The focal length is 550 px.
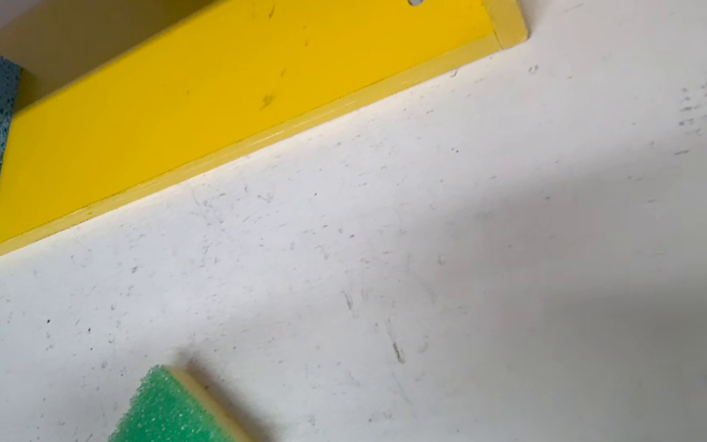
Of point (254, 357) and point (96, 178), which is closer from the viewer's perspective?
point (254, 357)

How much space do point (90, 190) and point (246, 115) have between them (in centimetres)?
11.8

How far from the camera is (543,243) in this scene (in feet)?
0.67

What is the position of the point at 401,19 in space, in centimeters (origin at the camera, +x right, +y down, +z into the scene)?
(2.3, -8.9, 25.3)

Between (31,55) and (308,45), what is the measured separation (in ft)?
0.87

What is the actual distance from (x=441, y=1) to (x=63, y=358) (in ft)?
0.90

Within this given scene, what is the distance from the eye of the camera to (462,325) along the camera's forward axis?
211 millimetres

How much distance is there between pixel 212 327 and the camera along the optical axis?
0.894ft

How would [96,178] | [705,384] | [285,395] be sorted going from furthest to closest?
1. [96,178]
2. [285,395]
3. [705,384]

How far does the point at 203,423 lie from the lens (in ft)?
0.77

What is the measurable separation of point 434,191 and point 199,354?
0.14m

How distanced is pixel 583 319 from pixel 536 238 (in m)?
0.03

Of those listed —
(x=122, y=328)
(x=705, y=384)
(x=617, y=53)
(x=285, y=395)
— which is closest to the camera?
(x=705, y=384)

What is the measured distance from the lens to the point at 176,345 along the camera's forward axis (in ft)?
0.92

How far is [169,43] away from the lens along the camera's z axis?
0.34 metres

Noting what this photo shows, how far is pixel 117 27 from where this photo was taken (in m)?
0.37

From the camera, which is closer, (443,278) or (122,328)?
(443,278)

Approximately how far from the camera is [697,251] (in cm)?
17.9

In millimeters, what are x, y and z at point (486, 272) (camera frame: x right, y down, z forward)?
(52, 18, 212)

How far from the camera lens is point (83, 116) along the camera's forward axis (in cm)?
36.0

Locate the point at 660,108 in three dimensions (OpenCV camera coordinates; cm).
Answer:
(11.3, -3.9, 19.7)

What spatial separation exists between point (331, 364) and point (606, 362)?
0.351ft

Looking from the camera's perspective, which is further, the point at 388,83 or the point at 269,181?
the point at 269,181
